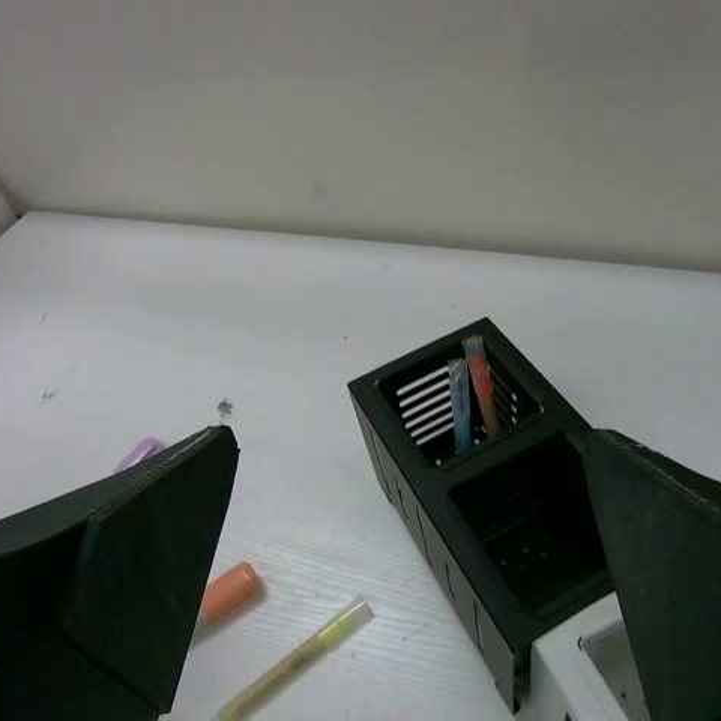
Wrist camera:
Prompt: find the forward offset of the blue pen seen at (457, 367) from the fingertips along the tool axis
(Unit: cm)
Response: 17.0cm

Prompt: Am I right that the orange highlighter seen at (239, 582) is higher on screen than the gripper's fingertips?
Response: No

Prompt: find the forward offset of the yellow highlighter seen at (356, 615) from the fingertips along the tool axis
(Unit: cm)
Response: 5.0cm

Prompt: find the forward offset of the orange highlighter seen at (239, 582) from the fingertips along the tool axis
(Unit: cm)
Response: 7.1cm

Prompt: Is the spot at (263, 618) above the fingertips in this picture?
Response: No

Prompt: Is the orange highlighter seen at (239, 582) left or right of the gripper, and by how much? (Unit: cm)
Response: 11.8cm to the left

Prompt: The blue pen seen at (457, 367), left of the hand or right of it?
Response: Right

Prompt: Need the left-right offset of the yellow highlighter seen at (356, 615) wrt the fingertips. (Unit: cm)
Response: 3.5cm to the left

